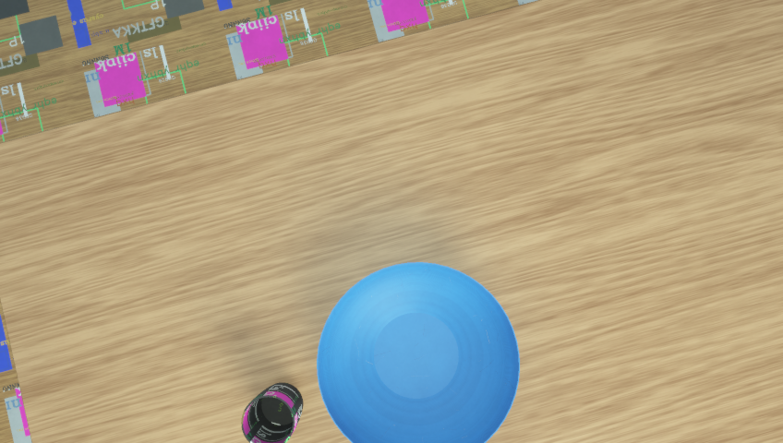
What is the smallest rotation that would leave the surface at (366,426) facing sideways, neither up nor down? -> 48°.
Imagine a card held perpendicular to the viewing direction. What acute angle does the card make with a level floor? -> 4°.
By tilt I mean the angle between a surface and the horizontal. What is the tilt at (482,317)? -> 37°.
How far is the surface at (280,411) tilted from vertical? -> 90°.
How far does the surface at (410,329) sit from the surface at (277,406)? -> 16.5cm.
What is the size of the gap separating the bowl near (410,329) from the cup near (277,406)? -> 2.8cm.
